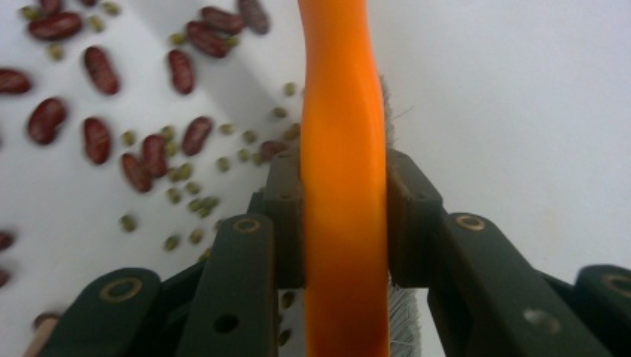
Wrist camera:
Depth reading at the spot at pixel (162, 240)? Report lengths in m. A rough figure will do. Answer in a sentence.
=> The distance between the lens and the spot at pixel (162, 240) is 0.12 m.
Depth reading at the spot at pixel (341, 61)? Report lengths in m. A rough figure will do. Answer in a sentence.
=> The distance between the lens and the spot at pixel (341, 61) is 0.07 m.
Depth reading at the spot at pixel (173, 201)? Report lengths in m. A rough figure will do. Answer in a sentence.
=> The distance between the lens and the spot at pixel (173, 201) is 0.12 m.
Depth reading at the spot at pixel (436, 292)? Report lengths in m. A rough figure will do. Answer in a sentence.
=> The distance between the lens and the spot at pixel (436, 292) is 0.07 m.
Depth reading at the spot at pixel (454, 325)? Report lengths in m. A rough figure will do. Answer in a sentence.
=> The distance between the lens and the spot at pixel (454, 325) is 0.06 m.
